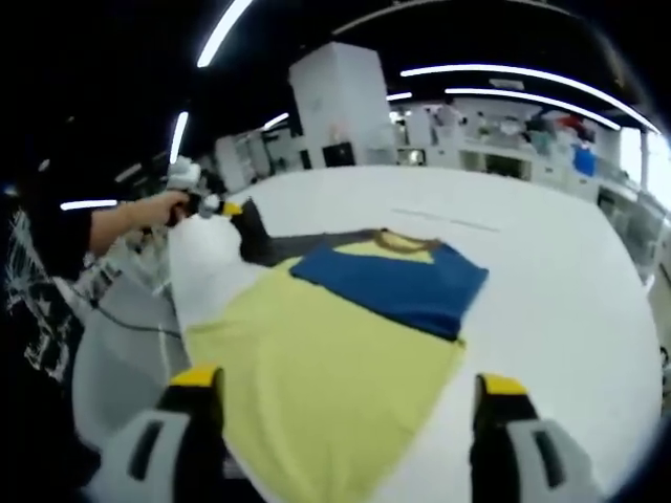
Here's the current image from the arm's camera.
farther from camera (the surface at (272, 406) vs the surface at (306, 90)) = The surface at (306, 90).
the surface at (450, 428) range from camera = 143 mm.
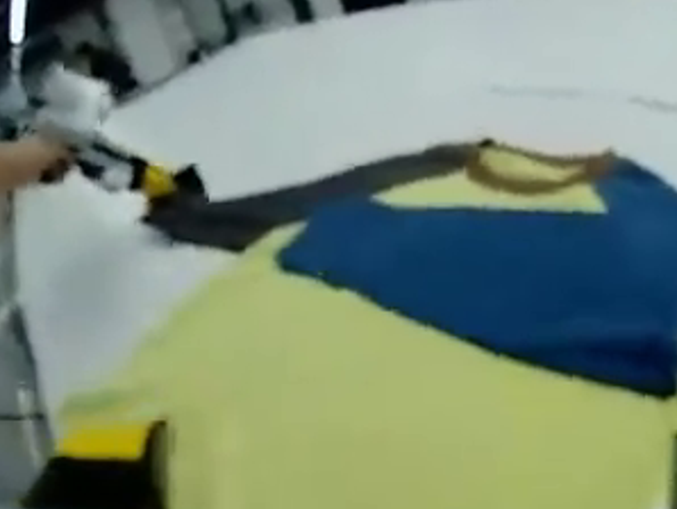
farther from camera (the surface at (148, 3) vs the surface at (391, 23)) = The surface at (148, 3).
the surface at (364, 266) range from camera = 339 mm.
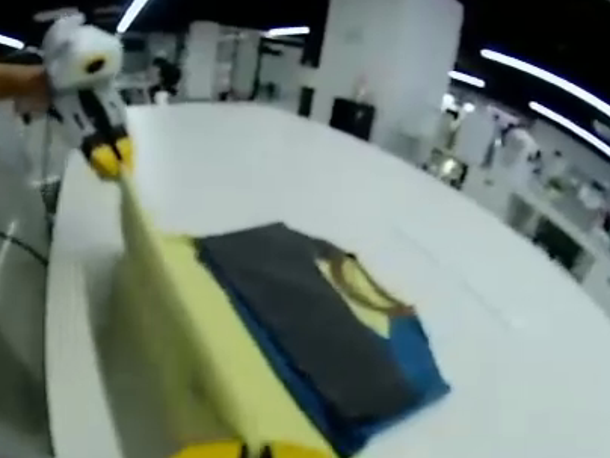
farther from camera (the surface at (482, 141) vs the surface at (323, 381)) = The surface at (482, 141).
the surface at (260, 123) range from camera = 1345 mm.
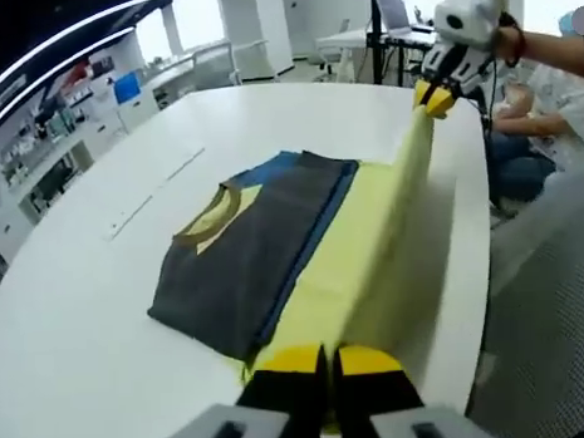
farther from camera (the surface at (246, 35) vs the surface at (465, 213)) = The surface at (246, 35).
the surface at (452, 47) range from camera = 244 mm.
